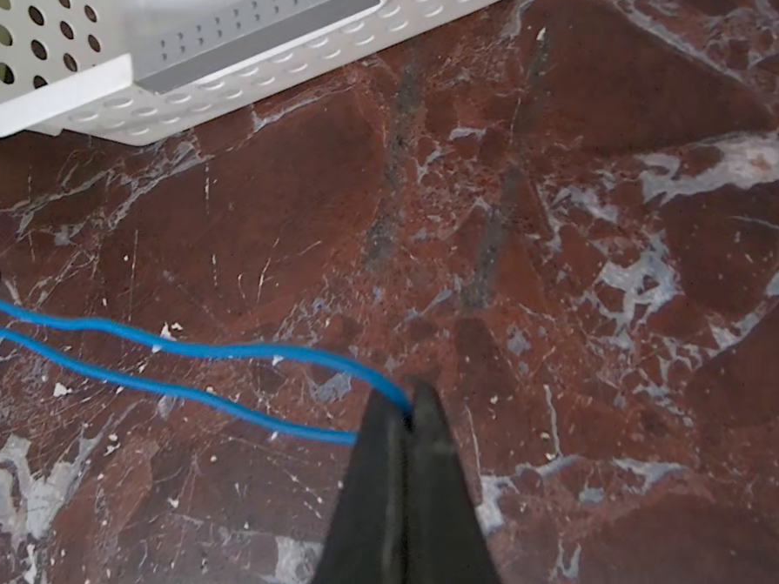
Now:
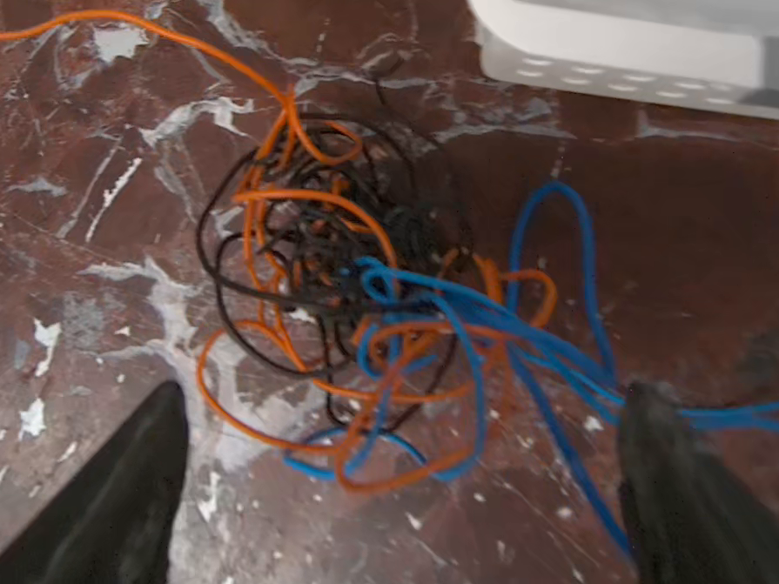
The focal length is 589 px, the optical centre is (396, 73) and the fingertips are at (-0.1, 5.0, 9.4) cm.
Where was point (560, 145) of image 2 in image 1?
[206, 167]
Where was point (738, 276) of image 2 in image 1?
[346, 194]
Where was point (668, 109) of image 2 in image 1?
[267, 101]
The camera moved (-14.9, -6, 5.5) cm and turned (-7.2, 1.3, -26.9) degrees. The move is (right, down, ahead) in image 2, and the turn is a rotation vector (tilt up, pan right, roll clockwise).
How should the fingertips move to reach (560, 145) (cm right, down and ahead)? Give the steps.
Same point in image 1: (206, 167)
Lens distortion: small
With the camera's turn undone = (206, 167) rotated by (7.2, -1.3, 26.9) degrees = (187, -4)
Parallax in x = 187 - 560 = -373 px
Pixels from centre = 187 - 396 = -209 px
Depth = (focal length * move right - pixels from centre * move ahead) / parallax = (589 * (-14.9) - (-209) * 5.5) / (-373) = (-8776.1 - (-1149.5)) / (-373) = -7626.6 / (-373) = 20.4 cm
Right of the camera = (x - centre x) * depth / focal length = (560 - 396) * 20.4 / 589 = 5.7 cm
Down from the camera = (y - centre y) * depth / focal length = (145 - 73) * 20.4 / 589 = 2.5 cm
Offset = (right, down, depth) - fingertips = (5.7, 2.5, 20.4) - (-0.1, 5.0, 9.4) = (5.8, -2.5, 11.0) cm
Between the fingers? no
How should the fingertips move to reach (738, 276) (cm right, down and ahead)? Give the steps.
Same point in image 1: (346, 194)
Lens distortion: small
With the camera's turn undone = (346, 194) rotated by (7.2, -1.3, 26.9) degrees = (302, 83)
Parallax in x = 302 - 738 = -436 px
Pixels from centre = 302 - 396 = -94 px
Depth = (focal length * move right - pixels from centre * move ahead) / parallax = (589 * (-14.9) - (-94) * 5.5) / (-436) = (-8776.1 - (-517)) / (-436) = -8259.1 / (-436) = 18.9 cm
Right of the camera ~ 11.0 cm
Down from the camera ~ 6.1 cm
Offset = (right, down, depth) - fingertips = (11.0, 6.1, 18.9) - (-0.1, 5.0, 9.4) = (11.1, 1.1, 9.5) cm
Between the fingers? no
